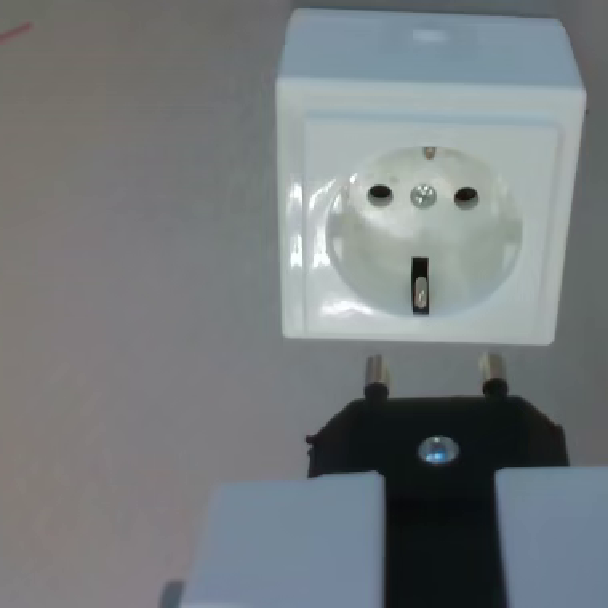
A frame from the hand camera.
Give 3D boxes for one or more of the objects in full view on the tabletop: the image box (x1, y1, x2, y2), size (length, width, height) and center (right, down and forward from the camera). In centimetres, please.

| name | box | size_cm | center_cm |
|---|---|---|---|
| white power socket | [277, 10, 586, 344] | [6.0, 5.9, 5.3] | [2.6, -3.1, 21.5] |

